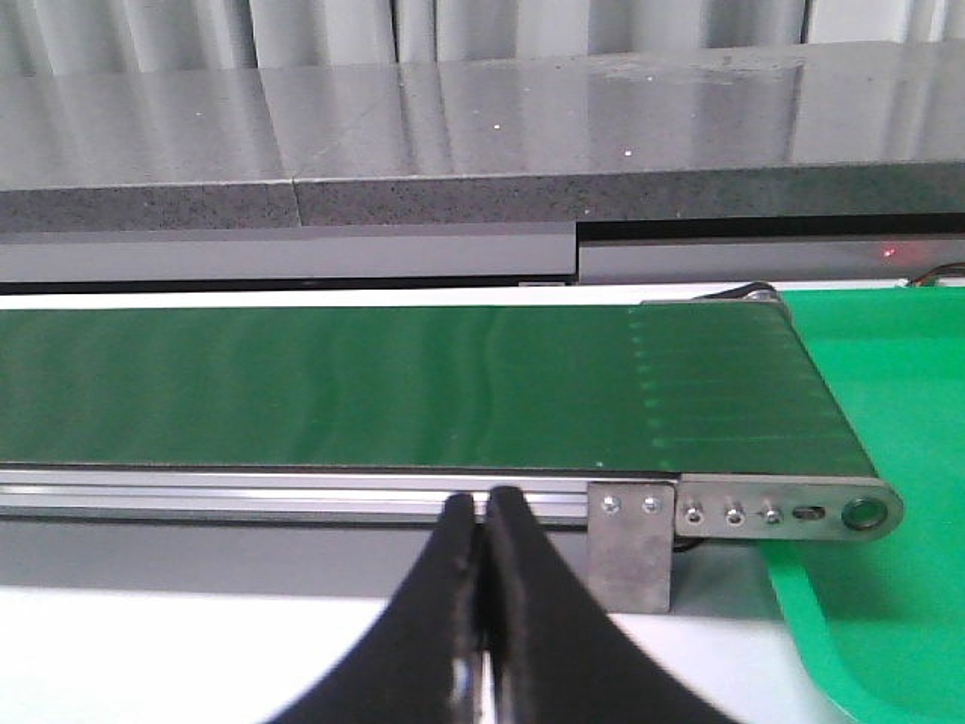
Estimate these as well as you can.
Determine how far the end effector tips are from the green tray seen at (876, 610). Something like 0.254 metres.
